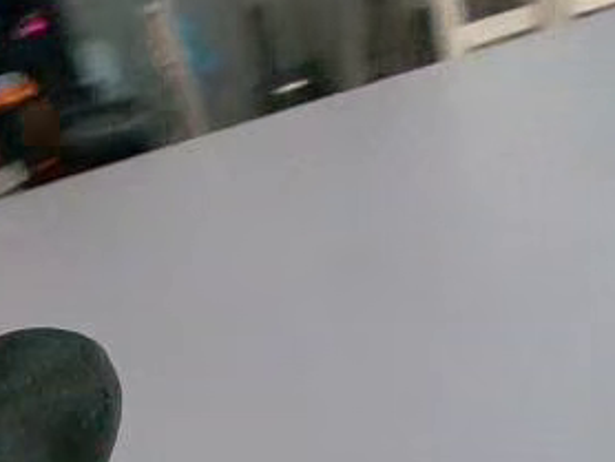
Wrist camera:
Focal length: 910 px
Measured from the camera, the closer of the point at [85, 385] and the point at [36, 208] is the point at [85, 385].
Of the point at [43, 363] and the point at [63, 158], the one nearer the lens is the point at [43, 363].
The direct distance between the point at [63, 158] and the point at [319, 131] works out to 290 mm.
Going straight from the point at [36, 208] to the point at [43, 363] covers 753 mm.
